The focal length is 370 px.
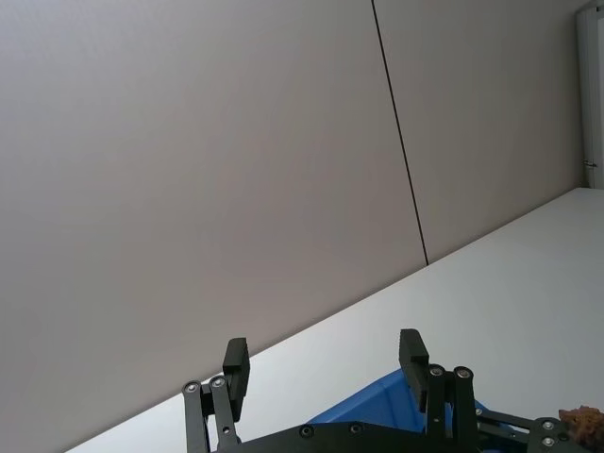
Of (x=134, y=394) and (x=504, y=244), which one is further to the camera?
(x=504, y=244)

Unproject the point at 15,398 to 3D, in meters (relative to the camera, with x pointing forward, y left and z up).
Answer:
(0.462, 0.361, -0.223)

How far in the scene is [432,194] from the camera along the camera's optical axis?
66.6 cm

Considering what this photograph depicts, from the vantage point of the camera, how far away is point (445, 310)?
0.55 meters

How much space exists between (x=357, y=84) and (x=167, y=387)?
0.53 m

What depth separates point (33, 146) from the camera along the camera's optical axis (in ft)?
1.40

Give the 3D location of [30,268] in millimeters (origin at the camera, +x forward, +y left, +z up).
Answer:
(445, 330, -57)

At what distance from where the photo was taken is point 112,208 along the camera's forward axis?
47.1 cm

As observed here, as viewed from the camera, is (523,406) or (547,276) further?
(547,276)

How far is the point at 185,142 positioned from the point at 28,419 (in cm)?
40.8

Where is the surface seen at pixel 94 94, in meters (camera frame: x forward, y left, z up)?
(0.444, 0.251, 0.152)

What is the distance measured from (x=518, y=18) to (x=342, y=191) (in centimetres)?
46.0

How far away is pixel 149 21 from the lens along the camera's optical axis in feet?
1.49

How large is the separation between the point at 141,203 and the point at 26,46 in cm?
21.0

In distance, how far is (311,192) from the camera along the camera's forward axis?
574 millimetres

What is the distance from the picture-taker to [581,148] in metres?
0.79

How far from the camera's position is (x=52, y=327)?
0.47m

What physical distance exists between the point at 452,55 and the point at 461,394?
62.6cm

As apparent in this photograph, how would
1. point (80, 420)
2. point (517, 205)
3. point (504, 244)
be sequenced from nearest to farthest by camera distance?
point (80, 420) < point (504, 244) < point (517, 205)

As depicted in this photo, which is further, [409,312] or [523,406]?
[409,312]

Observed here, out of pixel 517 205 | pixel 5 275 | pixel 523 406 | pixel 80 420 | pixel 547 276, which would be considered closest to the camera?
pixel 523 406

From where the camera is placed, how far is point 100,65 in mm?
441

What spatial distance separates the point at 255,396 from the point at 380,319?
0.708ft
